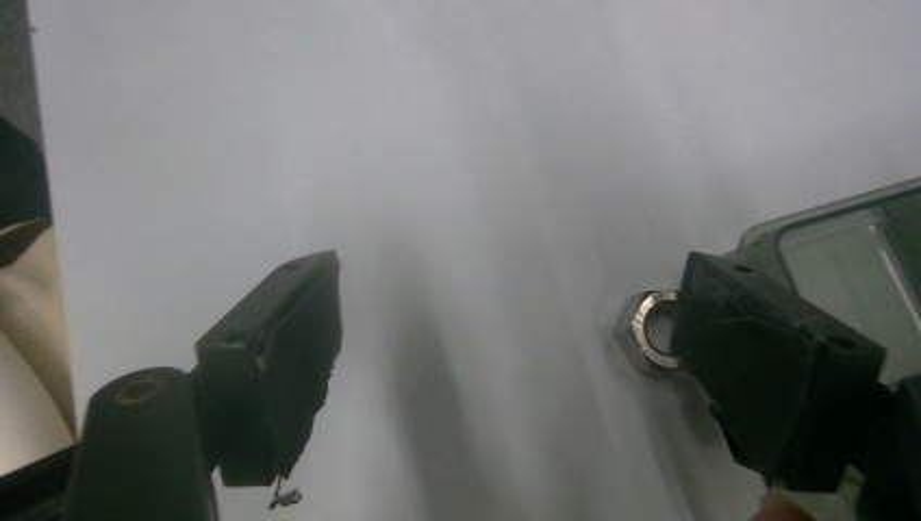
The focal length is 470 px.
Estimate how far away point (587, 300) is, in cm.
13.7
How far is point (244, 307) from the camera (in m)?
0.075
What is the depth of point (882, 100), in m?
0.151
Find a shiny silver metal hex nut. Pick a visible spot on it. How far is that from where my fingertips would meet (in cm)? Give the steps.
Where the fingertips would meet: at (497, 287), depth ≈ 11.2 cm
Shiny silver metal hex nut: at (650, 302), depth ≈ 12.5 cm
Forward = object depth − fingertip depth = 12.5 − 11.2 = 1.3 cm
Right of the fingertips ≈ 4.2 cm
Down from the fingertips ≈ 0.5 cm
Total distance = √(forward² + right² + down²) = √(1.3² + 4.2² + 0.5²) = 4.4 cm
